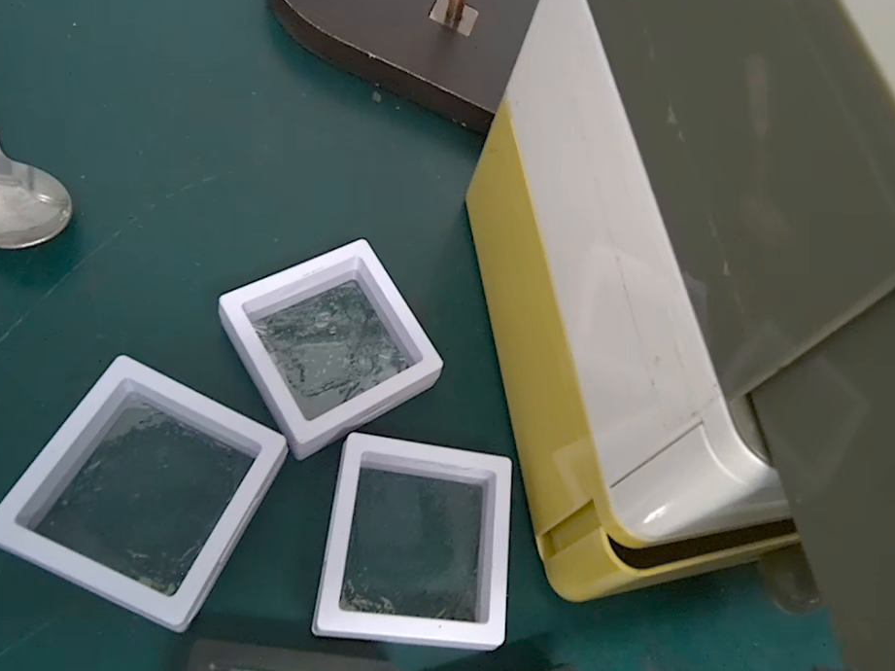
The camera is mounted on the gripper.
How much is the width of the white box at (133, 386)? Approximately 7.1 cm.
